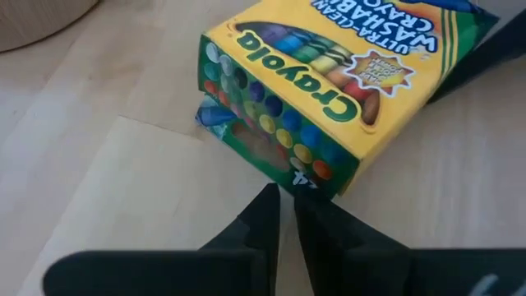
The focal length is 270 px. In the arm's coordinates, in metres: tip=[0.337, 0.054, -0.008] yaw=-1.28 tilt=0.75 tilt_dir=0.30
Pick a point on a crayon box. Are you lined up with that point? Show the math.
Crayon box: at (329, 82)
Where the gripper would land, going straight down: (289, 196)
Error right in the image ≈ 0.011 m
Error up in the image ≈ 0.026 m
Image right, in the arm's axes = (cos(yaw), sin(yaw)) = (cos(-1.28), sin(-1.28)) = (0.287, -0.958)
Image up, in the arm's axes = (-sin(yaw), cos(yaw)) = (0.958, 0.287)
Move = error right · image right + error up · image up = 0.011 · (0.287, -0.958) + 0.026 · (0.958, 0.287) = (0.028, -0.003) m
Target = tip + move = (0.337, 0.054) + (0.028, -0.003) = (0.365, 0.051) m
Length of the move = √(0.028² + (-0.003)²) = 0.028 m
Lined up (within 0.02 m)? 0.028 ≥ 0.02, so no
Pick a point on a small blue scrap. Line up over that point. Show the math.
Small blue scrap: at (215, 121)
Where the gripper would land, going straight down: (289, 196)
Error right in the image ≈ -0.031 m
Error up in the image ≈ 0.030 m
Image right, in the arm's axes = (cos(yaw), sin(yaw)) = (cos(-1.28), sin(-1.28)) = (0.287, -0.958)
Image up, in the arm's axes = (-sin(yaw), cos(yaw)) = (0.958, 0.287)
Move = error right · image right + error up · image up = -0.031 · (0.287, -0.958) + 0.030 · (0.958, 0.287) = (0.020, 0.038) m
Target = tip + move = (0.337, 0.054) + (0.020, 0.038) = (0.357, 0.092) m
Length of the move = √(0.020² + 0.038²) = 0.043 m
Lined up before the move (within 0.02 m)? 0.043 ≥ 0.02, so no
